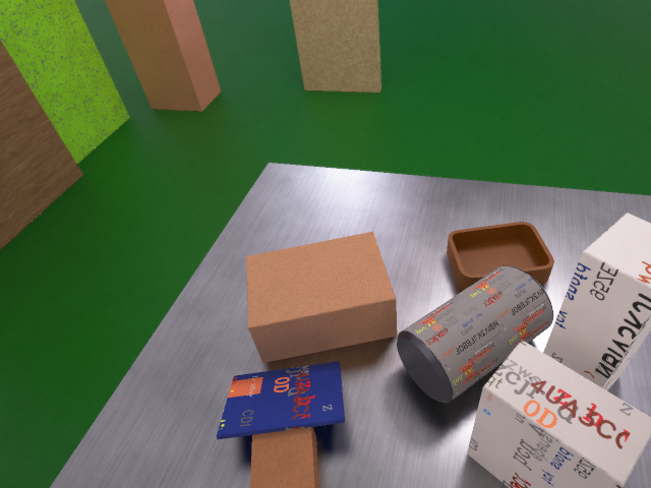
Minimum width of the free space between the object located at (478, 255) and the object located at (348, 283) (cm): 7.6
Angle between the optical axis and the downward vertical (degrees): 46
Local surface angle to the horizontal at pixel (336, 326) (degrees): 90
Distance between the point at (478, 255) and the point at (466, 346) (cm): 16.4
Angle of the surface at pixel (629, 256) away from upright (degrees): 90
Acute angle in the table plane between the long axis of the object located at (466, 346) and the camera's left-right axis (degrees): 33
